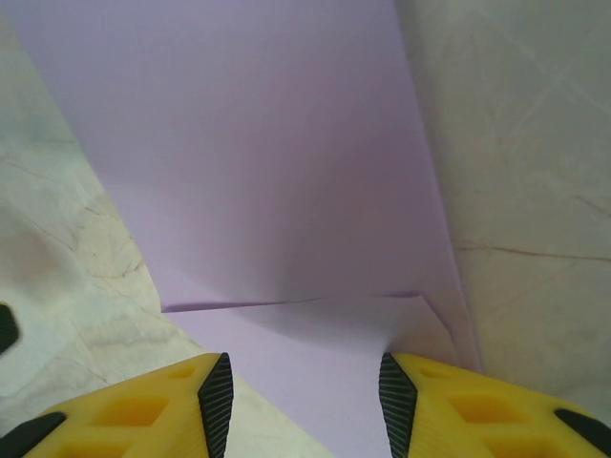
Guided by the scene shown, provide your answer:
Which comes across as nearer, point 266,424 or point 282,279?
point 282,279

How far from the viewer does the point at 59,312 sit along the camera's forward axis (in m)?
0.169

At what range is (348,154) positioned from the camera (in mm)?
78

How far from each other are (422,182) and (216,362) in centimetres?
5.8

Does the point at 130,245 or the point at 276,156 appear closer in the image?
the point at 276,156

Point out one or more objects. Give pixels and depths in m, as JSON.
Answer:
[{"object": "sheet", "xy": [259, 172], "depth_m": 0.090}]

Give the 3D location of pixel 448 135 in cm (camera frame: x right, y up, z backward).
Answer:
(2.7, 1.7, -6.8)

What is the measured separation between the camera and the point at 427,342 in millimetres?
86

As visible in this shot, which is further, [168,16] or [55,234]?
[55,234]

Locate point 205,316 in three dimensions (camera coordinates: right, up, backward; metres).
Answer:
(-0.031, -0.028, -0.120)

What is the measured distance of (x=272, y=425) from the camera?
12.5 centimetres

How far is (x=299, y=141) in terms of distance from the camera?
0.082 meters

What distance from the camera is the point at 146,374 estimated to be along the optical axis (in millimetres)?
78

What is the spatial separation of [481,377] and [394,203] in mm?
39

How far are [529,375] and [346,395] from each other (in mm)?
47

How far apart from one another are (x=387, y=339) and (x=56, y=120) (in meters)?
0.121

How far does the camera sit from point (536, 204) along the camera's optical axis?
66 mm

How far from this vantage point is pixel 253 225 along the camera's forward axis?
0.318ft
